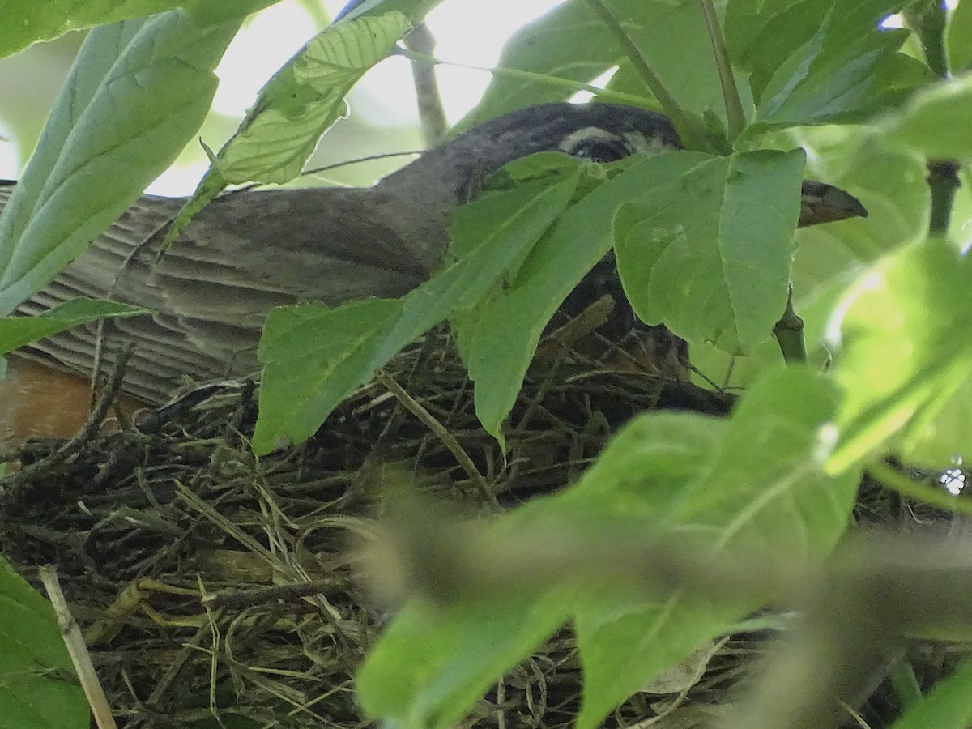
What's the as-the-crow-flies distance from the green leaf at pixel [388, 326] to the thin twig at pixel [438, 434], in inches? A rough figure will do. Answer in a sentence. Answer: Taking depth into account, the green leaf at pixel [388, 326] and the thin twig at pixel [438, 434] are 2 inches apart.
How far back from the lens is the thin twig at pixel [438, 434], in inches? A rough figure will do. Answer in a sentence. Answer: Looking through the camera, the thin twig at pixel [438, 434] is about 11 inches away.
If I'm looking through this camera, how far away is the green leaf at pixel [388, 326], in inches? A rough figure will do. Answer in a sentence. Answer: The camera is separated from the green leaf at pixel [388, 326] by 9 inches.
